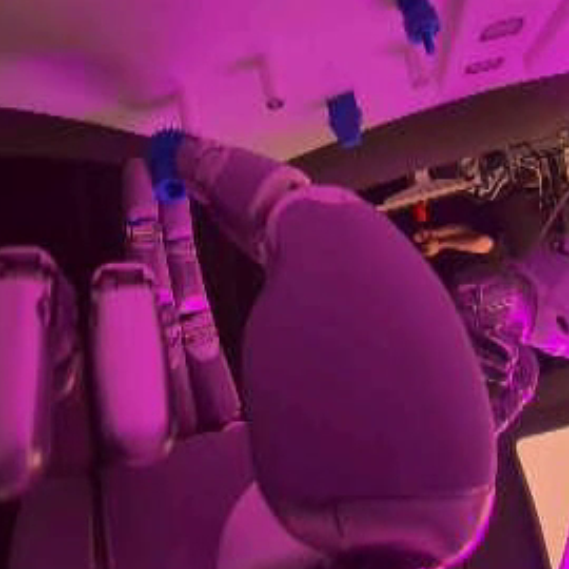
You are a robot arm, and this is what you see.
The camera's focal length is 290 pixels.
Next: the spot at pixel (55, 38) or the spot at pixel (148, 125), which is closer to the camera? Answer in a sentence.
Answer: The spot at pixel (55, 38) sits closer.
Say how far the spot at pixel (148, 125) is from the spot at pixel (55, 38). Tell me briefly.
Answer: About 0.075 meters.
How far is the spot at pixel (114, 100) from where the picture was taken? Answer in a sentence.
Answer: The depth is 0.099 meters.
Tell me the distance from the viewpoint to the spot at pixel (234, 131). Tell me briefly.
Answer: Close to 0.174 meters.
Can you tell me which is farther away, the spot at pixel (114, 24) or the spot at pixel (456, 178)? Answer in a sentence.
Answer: The spot at pixel (456, 178) is further.
